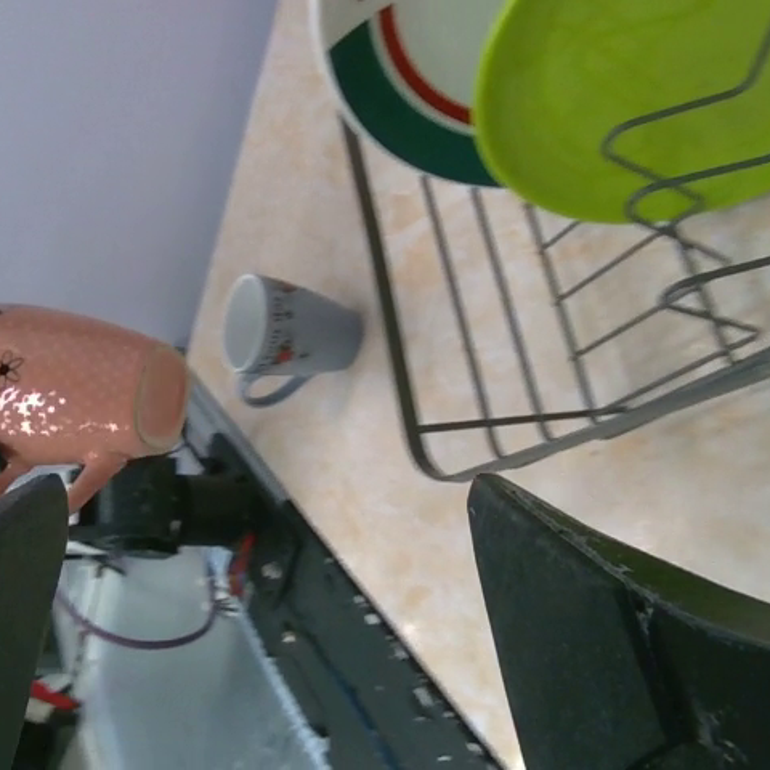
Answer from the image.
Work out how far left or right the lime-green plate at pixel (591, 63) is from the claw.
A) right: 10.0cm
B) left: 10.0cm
A
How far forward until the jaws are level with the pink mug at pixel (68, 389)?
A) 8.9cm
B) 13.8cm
A
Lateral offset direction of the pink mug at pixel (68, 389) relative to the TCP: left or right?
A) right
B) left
B
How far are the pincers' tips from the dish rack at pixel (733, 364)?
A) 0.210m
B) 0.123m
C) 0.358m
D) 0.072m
A
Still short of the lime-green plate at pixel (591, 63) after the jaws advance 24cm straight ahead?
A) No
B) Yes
A
